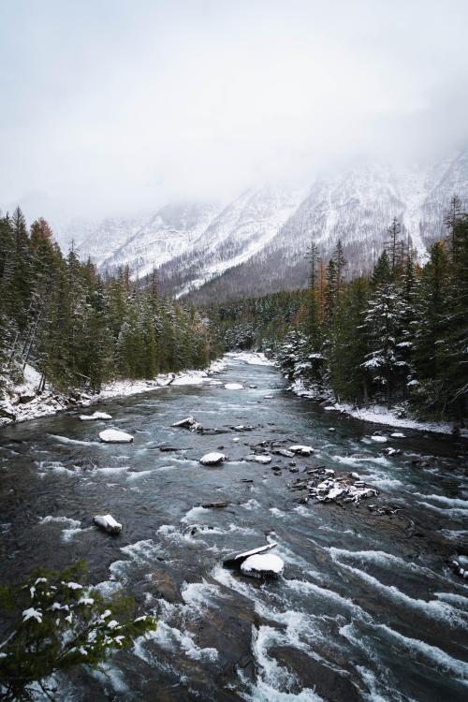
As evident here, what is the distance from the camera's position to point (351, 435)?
98.4 ft

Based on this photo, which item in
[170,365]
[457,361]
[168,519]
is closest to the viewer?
[168,519]

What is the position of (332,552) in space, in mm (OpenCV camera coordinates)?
(3565, 7283, 13195)

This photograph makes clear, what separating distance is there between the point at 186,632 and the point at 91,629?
608 cm

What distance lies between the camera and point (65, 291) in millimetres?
44531

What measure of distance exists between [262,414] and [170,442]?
43.6 feet

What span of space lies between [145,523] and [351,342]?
30301 millimetres

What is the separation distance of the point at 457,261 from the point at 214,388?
39423 millimetres

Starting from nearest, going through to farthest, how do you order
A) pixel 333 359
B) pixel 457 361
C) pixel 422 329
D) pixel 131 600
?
pixel 131 600, pixel 457 361, pixel 422 329, pixel 333 359

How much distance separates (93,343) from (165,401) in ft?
37.2

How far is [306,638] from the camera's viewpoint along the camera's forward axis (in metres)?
9.33

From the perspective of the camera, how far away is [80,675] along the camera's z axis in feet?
27.2

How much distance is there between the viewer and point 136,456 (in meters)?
23.8

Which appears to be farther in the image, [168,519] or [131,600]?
[168,519]

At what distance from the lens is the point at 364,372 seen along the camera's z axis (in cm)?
3925

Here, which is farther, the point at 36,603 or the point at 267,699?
the point at 267,699

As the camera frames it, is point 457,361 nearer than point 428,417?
Yes

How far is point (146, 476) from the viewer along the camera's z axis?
66.9ft

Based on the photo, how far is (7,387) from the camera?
34.6 metres

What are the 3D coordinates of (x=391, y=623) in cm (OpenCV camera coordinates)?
(426, 737, 987)

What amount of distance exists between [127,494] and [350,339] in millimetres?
29435

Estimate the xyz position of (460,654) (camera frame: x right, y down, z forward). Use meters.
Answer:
(5.52, 7.39, 8.89)

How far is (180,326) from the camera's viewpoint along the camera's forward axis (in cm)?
7756
